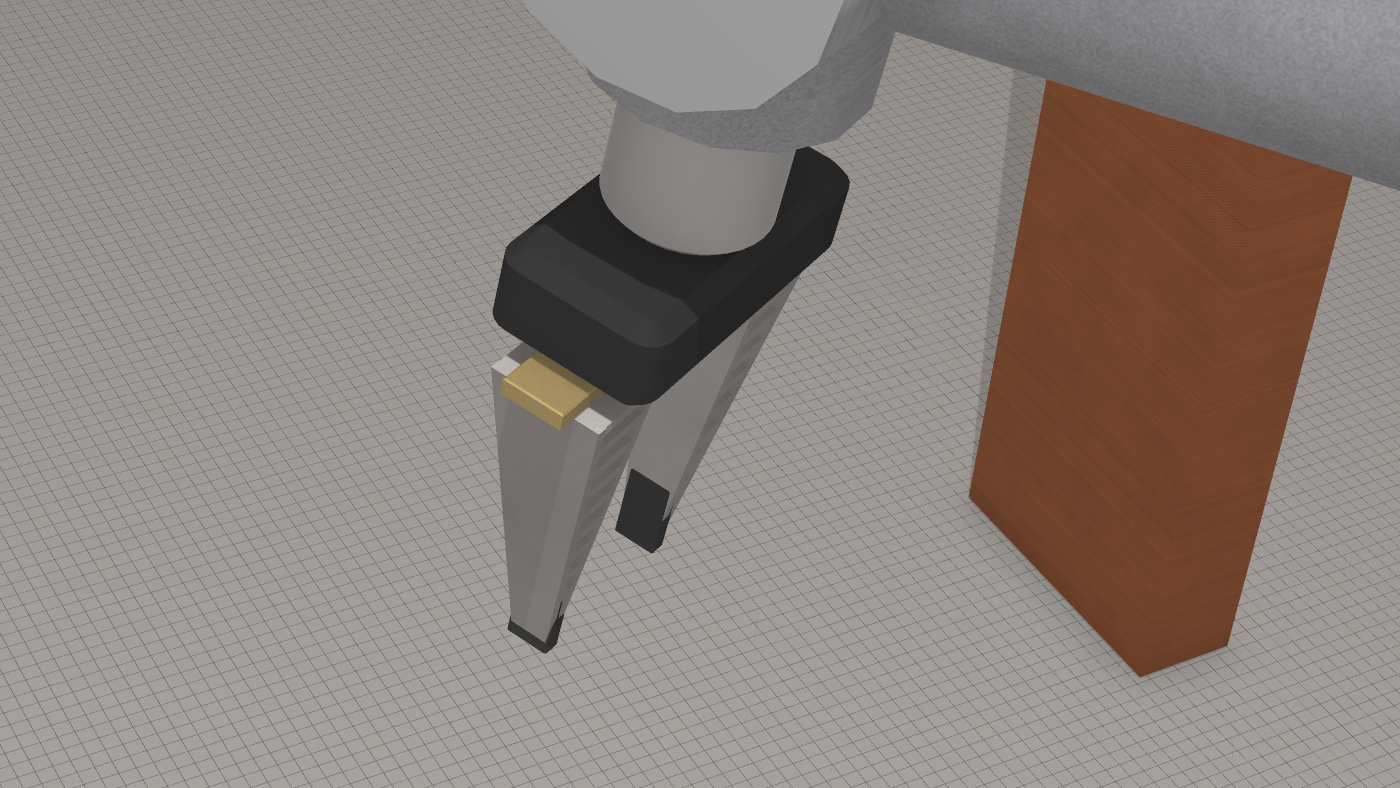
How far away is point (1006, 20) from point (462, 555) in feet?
6.135

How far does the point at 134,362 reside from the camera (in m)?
2.658

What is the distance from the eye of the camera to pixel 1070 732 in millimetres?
2383

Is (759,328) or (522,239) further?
(759,328)

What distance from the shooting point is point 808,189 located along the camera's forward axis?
800mm

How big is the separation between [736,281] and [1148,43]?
0.561 ft

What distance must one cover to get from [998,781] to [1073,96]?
544mm

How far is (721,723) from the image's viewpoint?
2.355 meters

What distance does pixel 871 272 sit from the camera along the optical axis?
287.2 cm

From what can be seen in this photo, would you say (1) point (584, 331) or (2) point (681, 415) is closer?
(1) point (584, 331)

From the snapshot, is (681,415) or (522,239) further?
(681,415)

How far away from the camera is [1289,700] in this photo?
2.436 metres

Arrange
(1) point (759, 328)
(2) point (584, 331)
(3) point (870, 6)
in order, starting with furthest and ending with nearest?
(1) point (759, 328) → (2) point (584, 331) → (3) point (870, 6)

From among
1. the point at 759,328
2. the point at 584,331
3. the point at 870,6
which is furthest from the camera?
the point at 759,328

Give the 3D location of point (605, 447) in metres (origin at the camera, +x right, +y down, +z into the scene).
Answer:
(-0.025, 0.014, 0.781)

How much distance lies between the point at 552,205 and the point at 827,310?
305mm

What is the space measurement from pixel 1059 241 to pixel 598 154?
2.425 feet

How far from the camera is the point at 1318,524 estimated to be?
103.27 inches

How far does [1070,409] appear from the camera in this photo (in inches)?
95.59

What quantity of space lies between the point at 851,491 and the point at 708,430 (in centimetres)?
173.6

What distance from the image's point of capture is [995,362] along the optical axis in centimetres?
251.1

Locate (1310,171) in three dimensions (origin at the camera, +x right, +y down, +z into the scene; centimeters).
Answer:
(44.8, -16.3, 216.0)

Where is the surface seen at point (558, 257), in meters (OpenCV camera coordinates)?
(-0.036, -0.035, 0.758)
